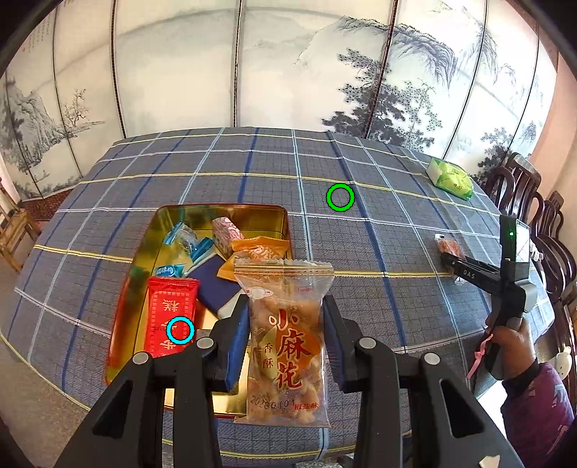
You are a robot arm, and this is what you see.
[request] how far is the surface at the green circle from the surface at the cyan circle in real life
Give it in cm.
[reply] 33.4
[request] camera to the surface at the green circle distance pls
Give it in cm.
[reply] 39.2
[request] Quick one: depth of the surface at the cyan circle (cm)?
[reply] 18.9
